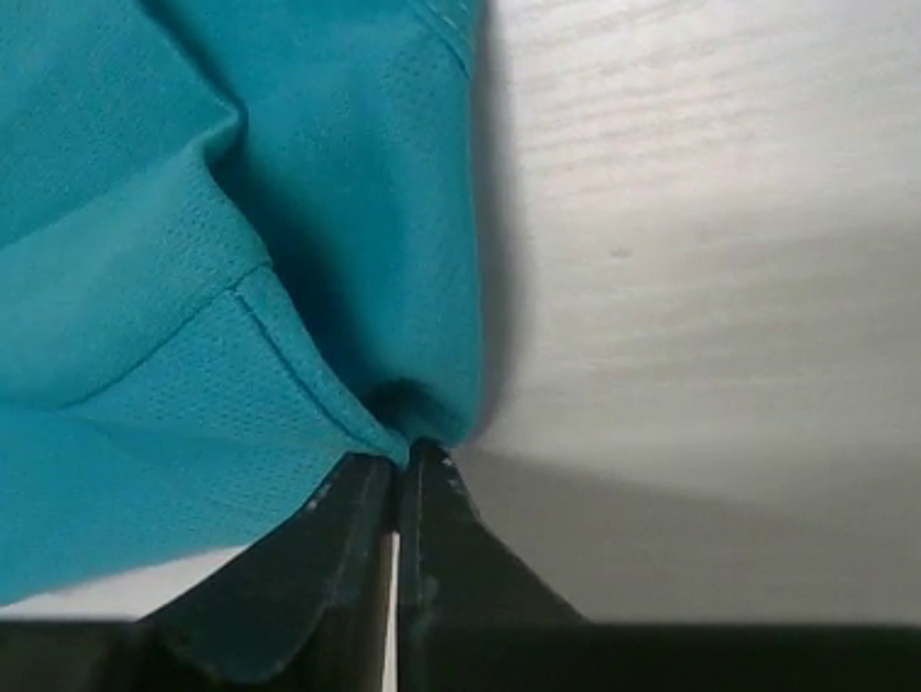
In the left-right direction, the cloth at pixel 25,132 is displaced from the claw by 6.7 centimeters left.
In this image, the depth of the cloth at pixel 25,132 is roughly 16.7 centimeters.
